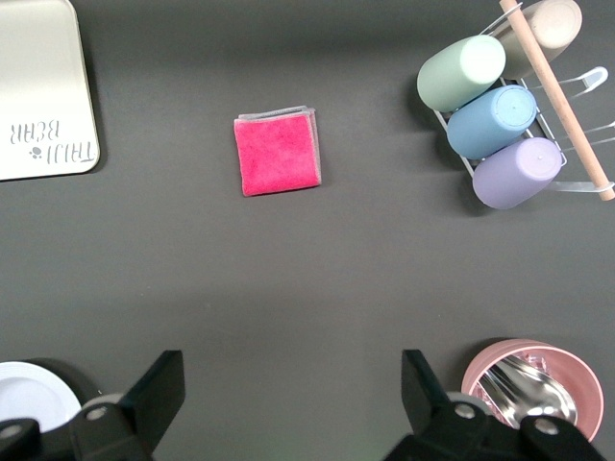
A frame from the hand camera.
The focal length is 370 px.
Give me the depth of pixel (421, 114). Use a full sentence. The distance between the camera and pixel (421, 114) comes out to 56.6 cm.
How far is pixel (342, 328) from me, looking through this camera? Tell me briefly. Looking through the camera, pixel (342, 328) is about 62.0 cm away.
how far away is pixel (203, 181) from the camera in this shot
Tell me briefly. Measured from the camera, pixel (203, 181) is 59.1 cm away.
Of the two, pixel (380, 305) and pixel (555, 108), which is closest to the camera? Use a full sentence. In the comparison between pixel (380, 305) and pixel (555, 108), the closer to the camera is pixel (555, 108).
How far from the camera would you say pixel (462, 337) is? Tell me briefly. Pixel (462, 337) lies at roughly 61.4 cm from the camera.
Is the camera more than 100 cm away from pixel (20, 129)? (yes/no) No.
